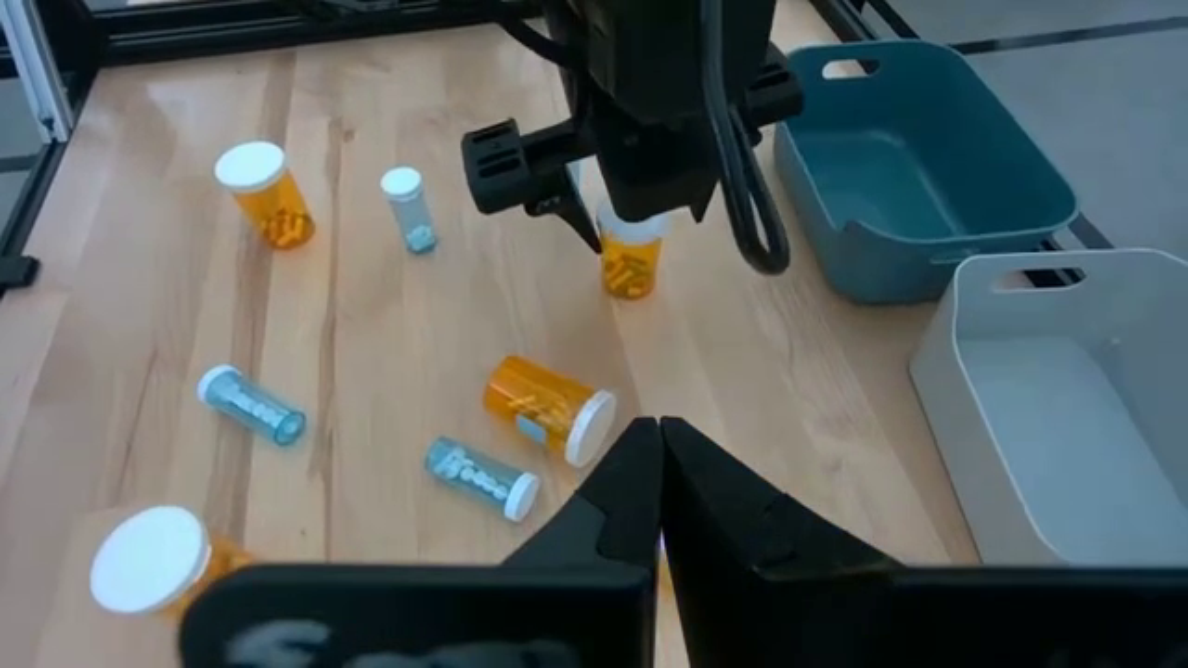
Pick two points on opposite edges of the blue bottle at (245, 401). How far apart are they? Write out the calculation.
True size ≈ 6.7 cm
Endpoints: (204, 374), (298, 437)
Apparent size = sqrt((298 - 204)^2 + (437 - 374)^2) = 113 px
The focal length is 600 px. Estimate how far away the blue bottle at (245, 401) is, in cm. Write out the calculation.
Distance from the camera = focal length * true size / apparent size = 600 * 6.7 / 113 = 35.6 cm
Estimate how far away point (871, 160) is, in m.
0.499
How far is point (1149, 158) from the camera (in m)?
1.751
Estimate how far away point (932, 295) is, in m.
0.401
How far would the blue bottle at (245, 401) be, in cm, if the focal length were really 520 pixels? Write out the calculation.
Distance from the camera = focal length * true size / apparent size = 520 * 6.7 / 113 = 30.8 cm
